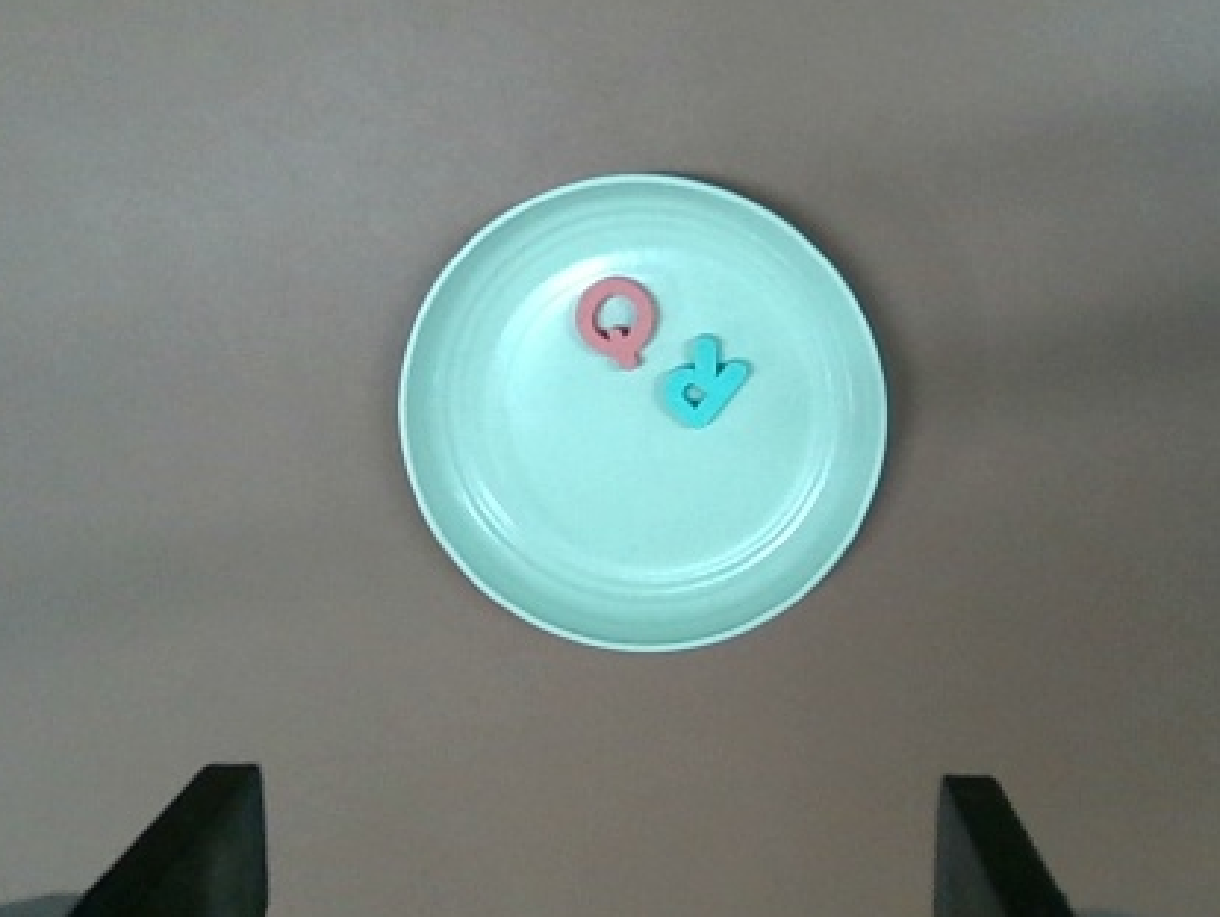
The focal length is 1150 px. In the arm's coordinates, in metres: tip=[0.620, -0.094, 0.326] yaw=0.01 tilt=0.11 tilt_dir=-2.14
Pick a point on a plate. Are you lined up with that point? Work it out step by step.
Plate: pixel (643, 402)
Spot straight below the gripper: (695, 412)
Offset right in the picture ≈ -0.022 m
Offset up in the picture ≈ 0.003 m
Picture right, in the arm's axes = (cos(yaw), sin(yaw)) = (cos(0.01), sin(0.01)) = (1.000, 0.010)
Picture up, in the arm's axes = (-sin(yaw), cos(yaw)) = (-0.010, 1.000)
Move = offset right × picture right + offset up × picture up = -0.022 × (1.000, 0.010) + 0.003 × (-0.010, 1.000) = (-0.022, 0.003) m
New position = tip + move = (0.620, -0.094) + (-0.022, 0.003) = (0.598, -0.091) m
Length of the move = √((-0.022)² + 0.003²) = 0.022 m
Lined up (within 0.02 m)? 0.022 ≥ 0.02, so no
